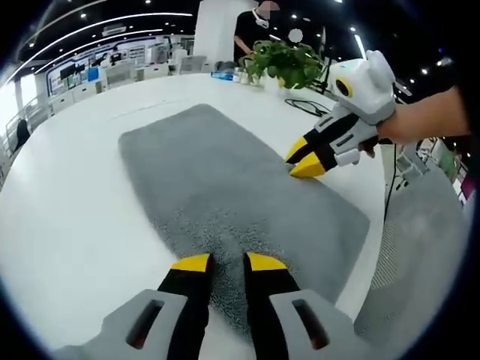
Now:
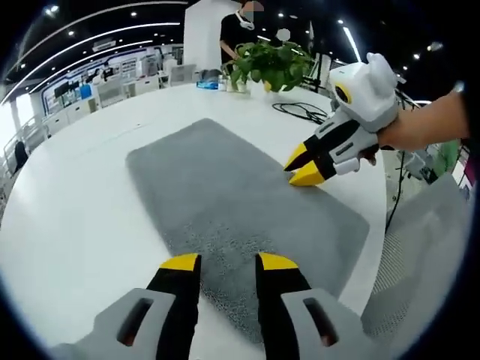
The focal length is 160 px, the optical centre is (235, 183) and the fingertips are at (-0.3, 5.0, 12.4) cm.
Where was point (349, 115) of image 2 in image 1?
[348, 109]
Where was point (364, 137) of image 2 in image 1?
[364, 129]
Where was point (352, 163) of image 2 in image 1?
[353, 154]
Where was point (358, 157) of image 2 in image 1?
[358, 148]
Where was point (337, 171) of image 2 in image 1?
[337, 162]
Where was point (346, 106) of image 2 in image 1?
[346, 100]
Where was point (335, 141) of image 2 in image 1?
[335, 133]
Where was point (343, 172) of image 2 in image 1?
[344, 164]
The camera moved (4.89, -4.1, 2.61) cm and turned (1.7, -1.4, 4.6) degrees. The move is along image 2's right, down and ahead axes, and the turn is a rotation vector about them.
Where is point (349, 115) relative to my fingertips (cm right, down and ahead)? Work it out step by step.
Match in image 1: (348, 109)
Lens distortion: too large to triangulate
Depth by eye: about 15.8 cm
Right of the camera: about 15.2 cm
Down from the camera: about -9.1 cm
Offset = (right, down, depth) - fingertips = (15.2, -9.1, 15.8) - (-0.3, 5.0, 12.4) = (15.5, -14.1, 3.4) cm
Would the fingertips close on that exact spot? no
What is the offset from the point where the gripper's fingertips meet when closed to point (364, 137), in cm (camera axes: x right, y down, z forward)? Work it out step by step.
Match in image 1: (364, 129)
Lens distortion: too large to triangulate
Depth by eye: about 13.3 cm
Right of the camera: about 14.9 cm
Down from the camera: about -5.2 cm
Offset = (right, down, depth) - fingertips = (14.9, -5.2, 13.3) - (-0.3, 5.0, 12.4) = (15.2, -10.2, 0.9) cm
Would the fingertips close on that exact spot? no
